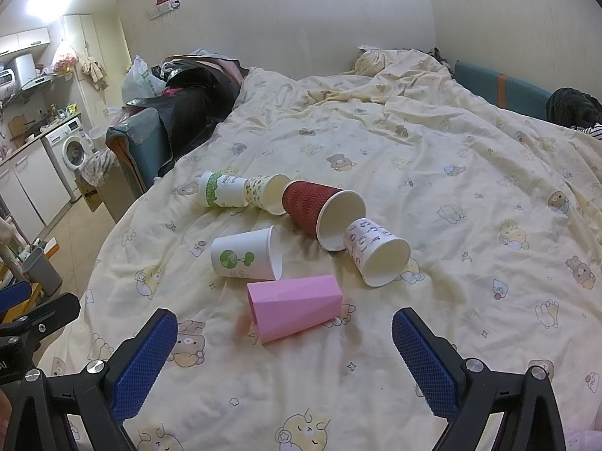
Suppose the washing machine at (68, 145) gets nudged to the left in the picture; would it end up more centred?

no

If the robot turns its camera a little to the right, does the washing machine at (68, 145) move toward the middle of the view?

no

